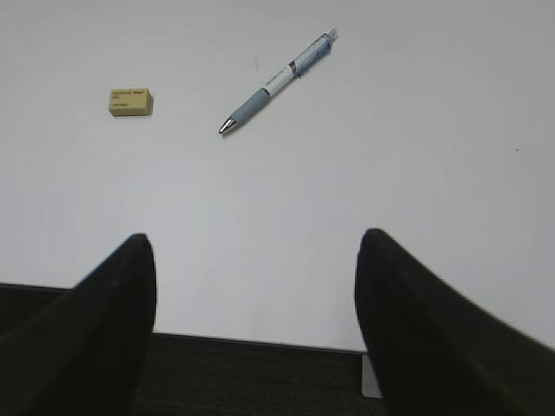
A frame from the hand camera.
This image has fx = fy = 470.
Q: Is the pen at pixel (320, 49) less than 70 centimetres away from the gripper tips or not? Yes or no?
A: Yes.
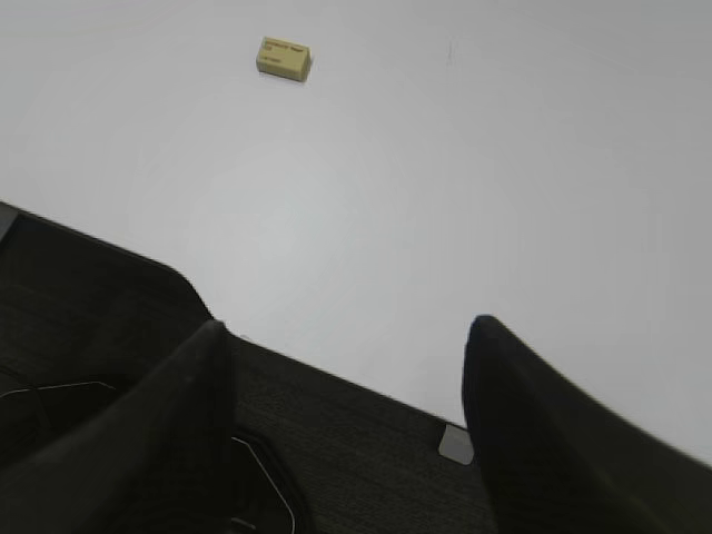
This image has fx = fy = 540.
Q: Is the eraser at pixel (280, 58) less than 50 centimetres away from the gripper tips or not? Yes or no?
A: Yes.
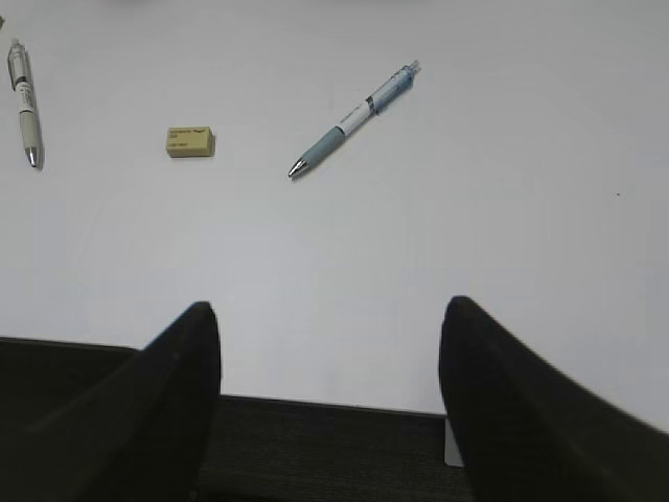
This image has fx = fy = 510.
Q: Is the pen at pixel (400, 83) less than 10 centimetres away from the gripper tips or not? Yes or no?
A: No.
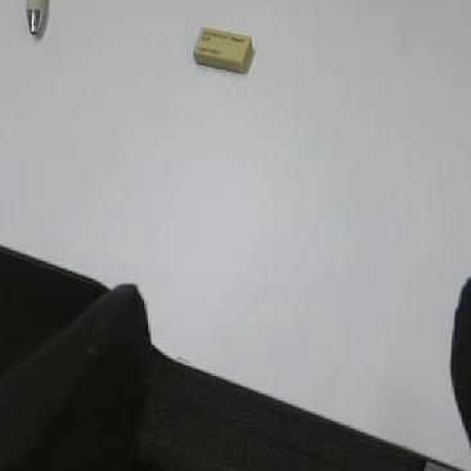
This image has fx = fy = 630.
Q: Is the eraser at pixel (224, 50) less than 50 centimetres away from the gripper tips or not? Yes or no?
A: Yes.
